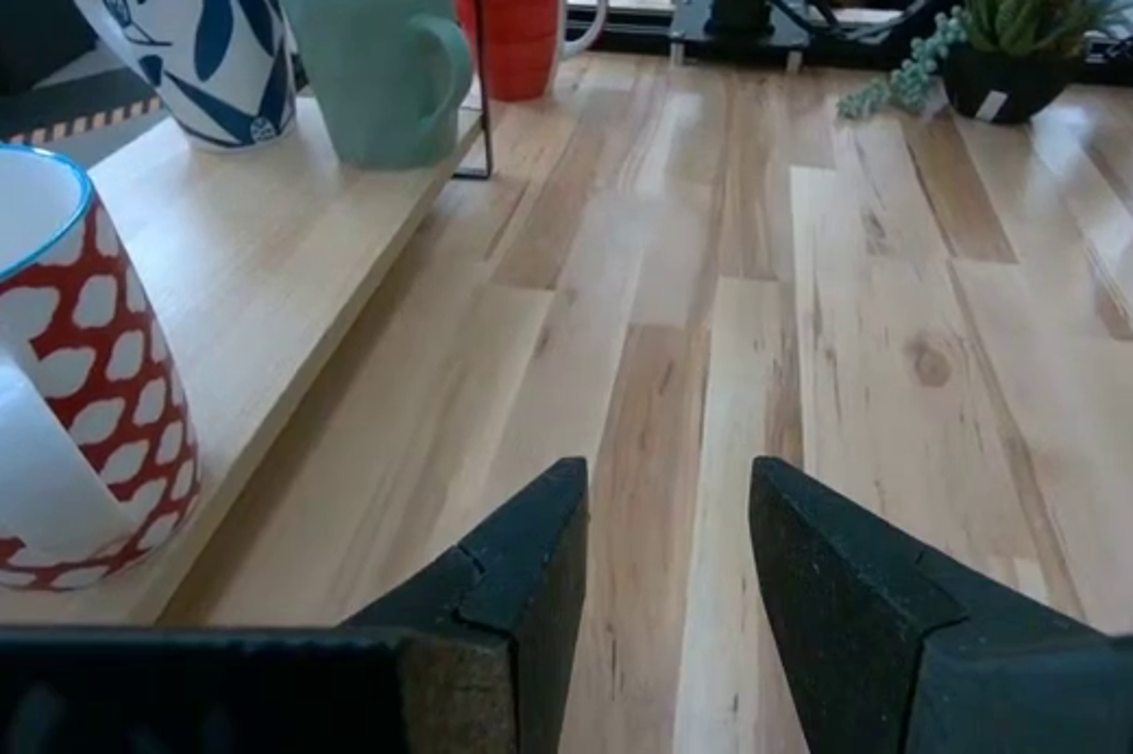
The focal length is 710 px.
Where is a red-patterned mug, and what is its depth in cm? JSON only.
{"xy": [55, 450], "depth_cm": 14.5}
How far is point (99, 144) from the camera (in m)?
2.358
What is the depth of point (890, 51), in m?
0.624
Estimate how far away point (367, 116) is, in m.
0.373
